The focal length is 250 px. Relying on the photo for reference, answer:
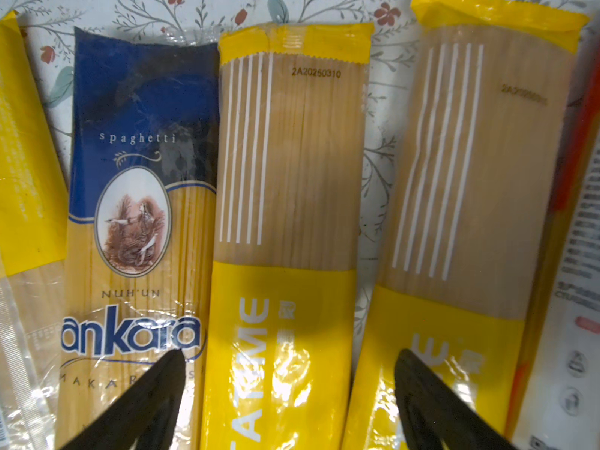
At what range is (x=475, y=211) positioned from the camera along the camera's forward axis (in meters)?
0.13

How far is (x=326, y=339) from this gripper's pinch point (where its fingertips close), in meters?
0.05

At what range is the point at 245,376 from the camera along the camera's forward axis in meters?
0.14

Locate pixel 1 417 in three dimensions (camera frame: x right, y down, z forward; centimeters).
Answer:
(-16.9, 10.2, 13.7)

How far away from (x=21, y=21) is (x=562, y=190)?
0.35 m

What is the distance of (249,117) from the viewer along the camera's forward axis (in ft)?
0.45

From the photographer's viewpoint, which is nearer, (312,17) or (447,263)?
(447,263)

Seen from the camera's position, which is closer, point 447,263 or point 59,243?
point 447,263

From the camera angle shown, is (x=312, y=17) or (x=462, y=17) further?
(x=312, y=17)

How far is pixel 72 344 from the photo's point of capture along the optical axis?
0.13 meters

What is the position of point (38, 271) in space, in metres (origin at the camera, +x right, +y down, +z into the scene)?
(-0.156, 0.026, 0.144)

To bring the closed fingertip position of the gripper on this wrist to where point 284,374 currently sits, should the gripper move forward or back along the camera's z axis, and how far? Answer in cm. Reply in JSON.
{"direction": "forward", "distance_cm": 4.5}

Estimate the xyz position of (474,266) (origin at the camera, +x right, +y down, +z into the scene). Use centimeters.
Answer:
(8.4, 1.9, 12.7)

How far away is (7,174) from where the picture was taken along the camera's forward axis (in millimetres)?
144

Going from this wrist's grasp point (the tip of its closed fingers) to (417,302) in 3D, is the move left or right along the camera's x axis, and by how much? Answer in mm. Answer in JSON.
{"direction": "right", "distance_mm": 64}

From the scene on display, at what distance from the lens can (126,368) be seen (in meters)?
0.13

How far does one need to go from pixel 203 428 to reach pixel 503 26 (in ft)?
0.84

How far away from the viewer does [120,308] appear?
13.4 cm

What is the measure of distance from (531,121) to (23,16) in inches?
12.70

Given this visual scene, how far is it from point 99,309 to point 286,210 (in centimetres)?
11.1

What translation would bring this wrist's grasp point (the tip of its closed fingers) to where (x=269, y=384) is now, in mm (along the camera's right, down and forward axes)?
(-12, 33, 44)

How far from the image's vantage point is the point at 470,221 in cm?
12.8

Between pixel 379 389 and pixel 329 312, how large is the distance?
0.04 m

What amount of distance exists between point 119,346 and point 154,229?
61 mm

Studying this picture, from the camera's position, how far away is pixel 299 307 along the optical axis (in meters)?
0.14
